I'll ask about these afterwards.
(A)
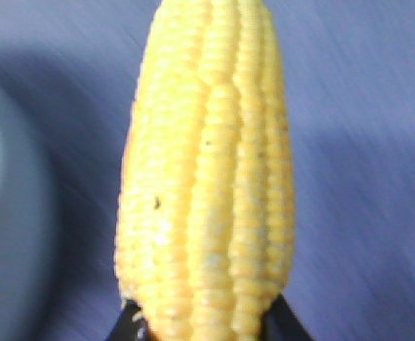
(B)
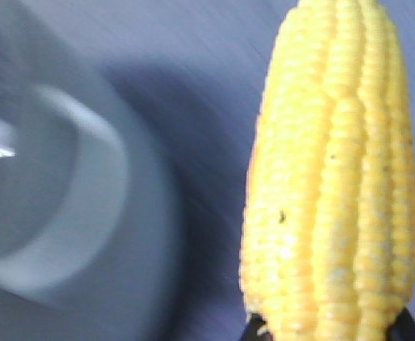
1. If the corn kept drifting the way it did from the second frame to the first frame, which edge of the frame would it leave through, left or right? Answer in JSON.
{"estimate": "left"}
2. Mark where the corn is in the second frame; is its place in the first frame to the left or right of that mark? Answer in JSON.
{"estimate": "left"}
